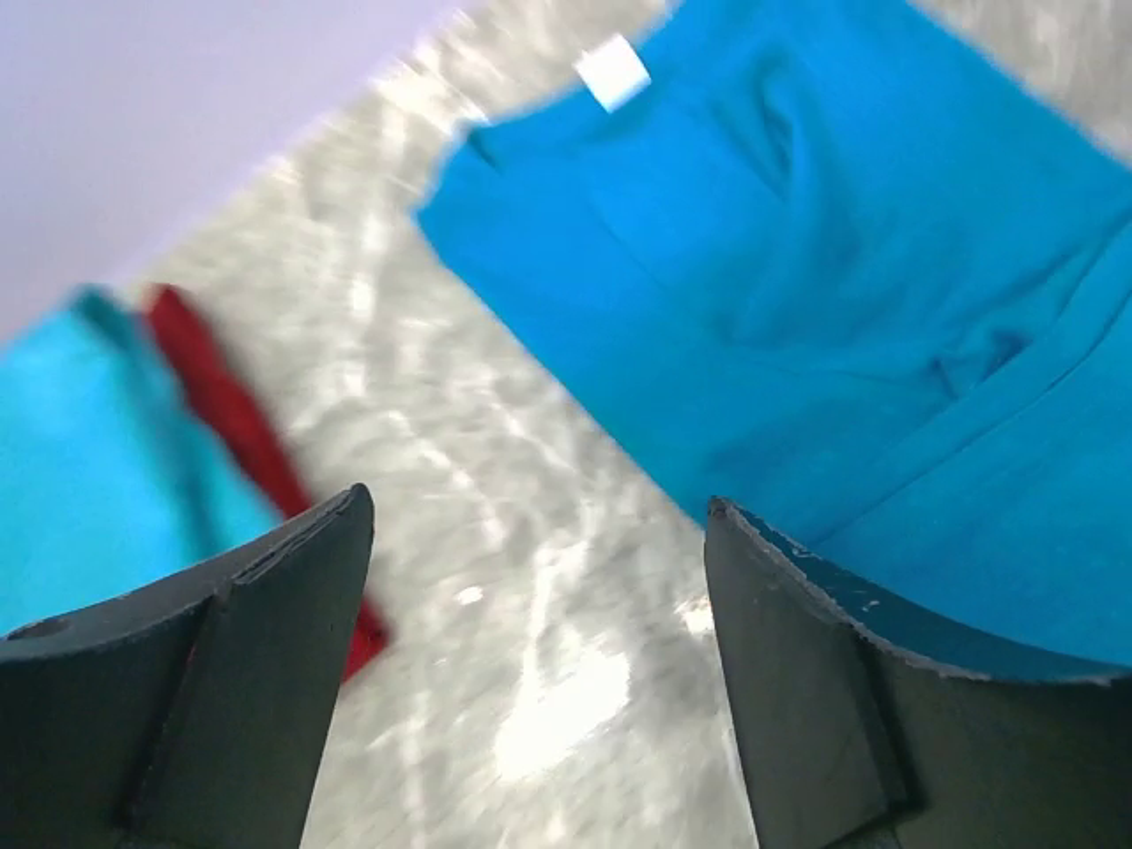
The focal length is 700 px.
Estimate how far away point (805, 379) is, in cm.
25.0
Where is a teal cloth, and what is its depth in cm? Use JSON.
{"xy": [124, 490], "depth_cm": 26.3}
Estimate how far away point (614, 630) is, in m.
0.260
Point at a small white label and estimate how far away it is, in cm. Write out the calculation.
Location: (611, 69)
Edges: (589, 89), (638, 55)
Apparent span = √((638 - 589)² + (89 - 55)²) = 60 px
Real span ≈ 2.8 cm
Distance from the camera = focal length · real span / apparent span = 700 · 2.8 / 60 = 32.7 cm
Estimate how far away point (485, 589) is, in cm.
28.1
